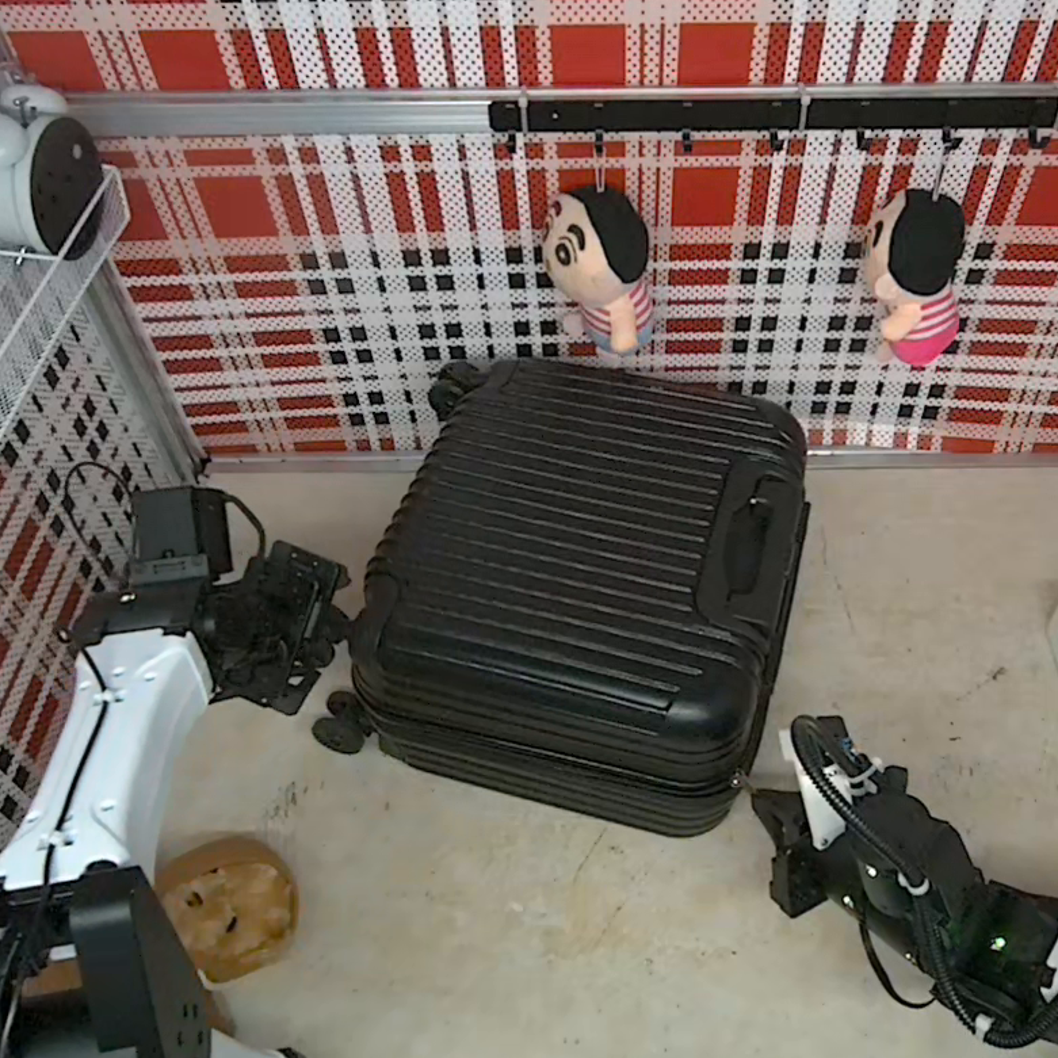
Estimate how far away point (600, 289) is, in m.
0.945
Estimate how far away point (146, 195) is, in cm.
100.0
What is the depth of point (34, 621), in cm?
96.1
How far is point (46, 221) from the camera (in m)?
0.814
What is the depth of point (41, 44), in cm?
87.6
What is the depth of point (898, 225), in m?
0.956
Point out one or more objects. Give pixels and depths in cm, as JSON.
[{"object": "white alarm clock", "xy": [37, 171], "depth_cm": 79.5}]
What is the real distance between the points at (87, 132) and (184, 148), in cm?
10.4
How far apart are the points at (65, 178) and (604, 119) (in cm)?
46.8
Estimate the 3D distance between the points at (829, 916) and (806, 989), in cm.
6.7
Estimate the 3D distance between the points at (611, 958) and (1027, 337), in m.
0.833
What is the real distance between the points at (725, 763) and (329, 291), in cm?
67.7
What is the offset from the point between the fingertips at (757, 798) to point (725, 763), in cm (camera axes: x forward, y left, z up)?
-0.9, 2.8, 3.2
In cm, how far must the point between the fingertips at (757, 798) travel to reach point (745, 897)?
11.5
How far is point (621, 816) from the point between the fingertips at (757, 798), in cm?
13.7
